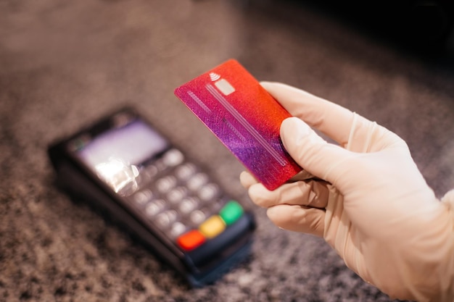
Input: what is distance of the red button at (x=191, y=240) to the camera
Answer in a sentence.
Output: Measured from the camera, the red button at (x=191, y=240) is 46.5 cm away.
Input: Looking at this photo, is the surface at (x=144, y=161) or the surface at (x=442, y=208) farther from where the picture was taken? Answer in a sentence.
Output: As for the surface at (x=144, y=161) and the surface at (x=442, y=208), the farther away is the surface at (x=144, y=161).
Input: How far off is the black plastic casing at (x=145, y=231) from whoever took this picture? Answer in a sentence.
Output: Judging by eye, the black plastic casing at (x=145, y=231) is 47.3 cm from the camera.
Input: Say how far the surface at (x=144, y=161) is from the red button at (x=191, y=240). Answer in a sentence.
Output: As the crow flies, the surface at (x=144, y=161) to the red button at (x=191, y=240) is 7.9 cm.
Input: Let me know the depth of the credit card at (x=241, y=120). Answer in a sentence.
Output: The z-distance from the camera to the credit card at (x=241, y=120) is 43.9 cm.
